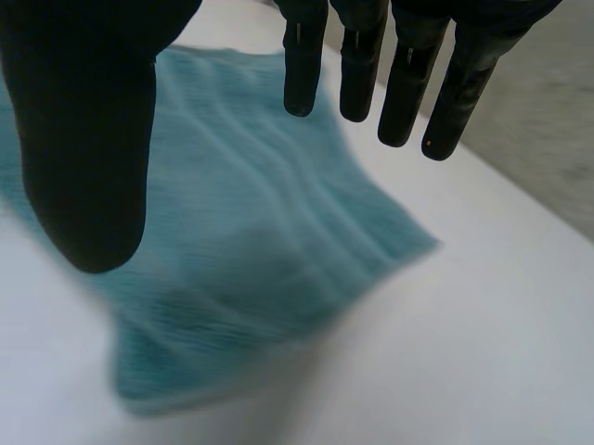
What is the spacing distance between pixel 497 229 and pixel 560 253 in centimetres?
11.0

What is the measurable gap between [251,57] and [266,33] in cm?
17.7

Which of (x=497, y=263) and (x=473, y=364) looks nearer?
(x=473, y=364)

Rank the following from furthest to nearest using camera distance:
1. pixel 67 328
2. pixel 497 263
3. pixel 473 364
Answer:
pixel 497 263
pixel 473 364
pixel 67 328

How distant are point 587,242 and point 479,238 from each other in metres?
0.282

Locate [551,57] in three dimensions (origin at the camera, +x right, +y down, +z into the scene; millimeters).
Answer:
(392, -247, 550)

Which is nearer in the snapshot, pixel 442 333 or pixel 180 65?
pixel 442 333

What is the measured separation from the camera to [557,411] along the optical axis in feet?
0.933

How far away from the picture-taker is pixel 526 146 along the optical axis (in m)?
0.600

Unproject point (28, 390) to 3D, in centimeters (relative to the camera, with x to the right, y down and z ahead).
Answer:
(-14.2, 9.2, 19.3)

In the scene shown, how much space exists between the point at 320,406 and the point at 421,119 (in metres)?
0.599

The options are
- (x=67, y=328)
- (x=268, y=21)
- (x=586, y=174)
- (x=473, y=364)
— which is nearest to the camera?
(x=67, y=328)

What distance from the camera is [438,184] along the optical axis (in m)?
0.502

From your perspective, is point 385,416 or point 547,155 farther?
point 547,155

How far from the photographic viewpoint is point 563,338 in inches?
13.82

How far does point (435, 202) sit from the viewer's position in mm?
459

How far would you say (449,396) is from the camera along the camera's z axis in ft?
0.880

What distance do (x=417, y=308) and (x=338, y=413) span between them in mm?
121

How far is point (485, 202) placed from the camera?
521 millimetres

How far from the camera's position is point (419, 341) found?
0.966 feet

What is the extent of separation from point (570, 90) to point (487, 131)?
0.125 m

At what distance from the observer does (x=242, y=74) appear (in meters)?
0.506

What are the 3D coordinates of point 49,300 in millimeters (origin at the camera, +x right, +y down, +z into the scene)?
(-152, 51, 226)
